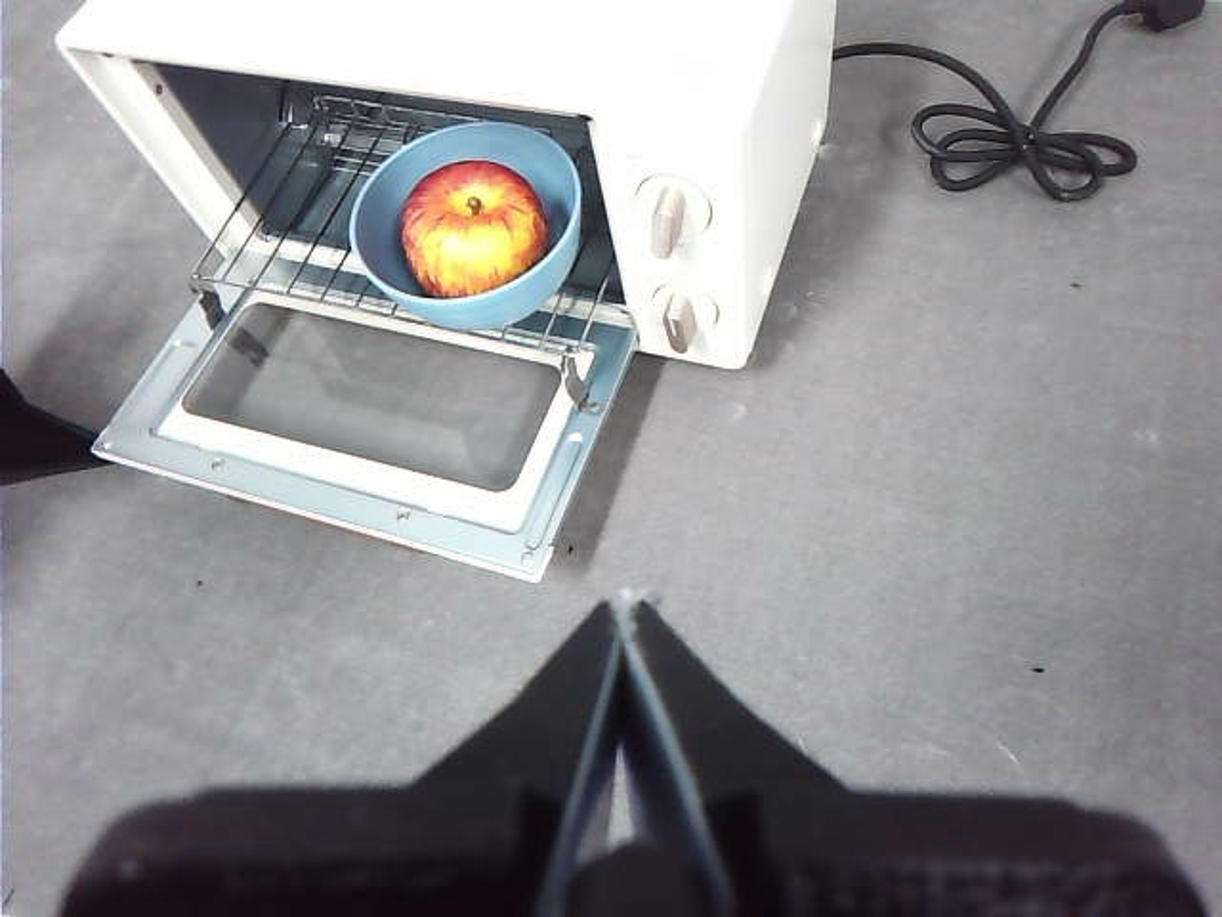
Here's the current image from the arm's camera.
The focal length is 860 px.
spatial distance the Toshiba toaster oven at (x=298, y=392) to the plain medium-blue round bowl at (x=520, y=148) = 232mm
the apple width, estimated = 70mm
farther of the Toshiba toaster oven and the apple = the Toshiba toaster oven
